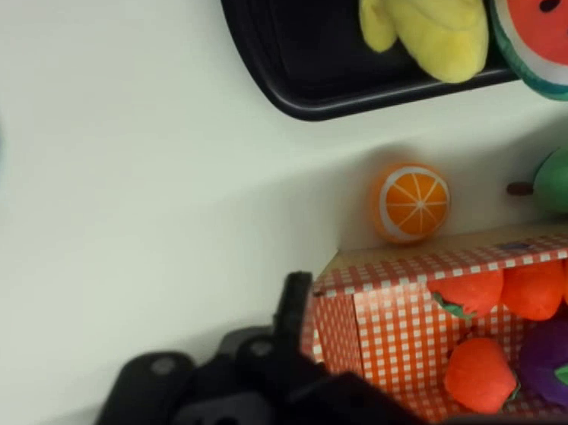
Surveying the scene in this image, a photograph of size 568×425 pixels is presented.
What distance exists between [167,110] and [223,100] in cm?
3.7

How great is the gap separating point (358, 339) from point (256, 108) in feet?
0.624

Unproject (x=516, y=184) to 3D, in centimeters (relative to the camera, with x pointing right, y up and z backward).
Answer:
(16.9, 2.1, -38.9)

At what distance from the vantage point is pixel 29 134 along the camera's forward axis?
0.386 m

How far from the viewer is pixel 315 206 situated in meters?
0.404

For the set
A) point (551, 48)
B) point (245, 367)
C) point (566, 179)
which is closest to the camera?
point (245, 367)

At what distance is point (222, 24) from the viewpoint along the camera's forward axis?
1.184 feet

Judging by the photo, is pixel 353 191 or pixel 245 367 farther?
pixel 353 191

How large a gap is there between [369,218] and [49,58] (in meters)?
0.233

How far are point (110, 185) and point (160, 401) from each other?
1.040 ft

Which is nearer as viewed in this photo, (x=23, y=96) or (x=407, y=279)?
(x=407, y=279)

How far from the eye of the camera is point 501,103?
0.378 m

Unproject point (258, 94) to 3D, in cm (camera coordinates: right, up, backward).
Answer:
(-1.6, 7.8, -37.6)

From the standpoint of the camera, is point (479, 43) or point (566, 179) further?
point (566, 179)

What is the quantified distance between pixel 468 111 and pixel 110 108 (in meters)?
0.240

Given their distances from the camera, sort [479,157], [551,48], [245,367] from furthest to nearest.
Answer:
[479,157] → [551,48] → [245,367]

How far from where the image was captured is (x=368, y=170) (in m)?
0.395

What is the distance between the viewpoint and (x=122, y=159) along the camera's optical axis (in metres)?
0.392

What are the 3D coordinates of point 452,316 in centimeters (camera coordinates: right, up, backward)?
(13.3, -8.3, -42.8)

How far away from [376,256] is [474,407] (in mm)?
146

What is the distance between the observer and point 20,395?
1.498 feet

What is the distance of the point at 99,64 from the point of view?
370 mm

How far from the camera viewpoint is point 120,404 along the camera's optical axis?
0.331 ft
